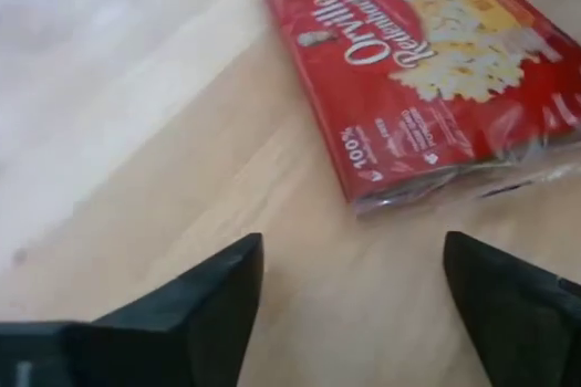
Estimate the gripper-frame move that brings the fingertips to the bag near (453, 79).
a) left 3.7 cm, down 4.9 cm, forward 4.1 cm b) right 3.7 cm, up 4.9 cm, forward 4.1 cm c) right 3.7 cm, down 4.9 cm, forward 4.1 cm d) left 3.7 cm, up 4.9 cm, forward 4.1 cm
b

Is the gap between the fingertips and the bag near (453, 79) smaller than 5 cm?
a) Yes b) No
b

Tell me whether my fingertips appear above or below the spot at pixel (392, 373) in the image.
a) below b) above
b

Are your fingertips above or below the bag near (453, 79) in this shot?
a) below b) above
a

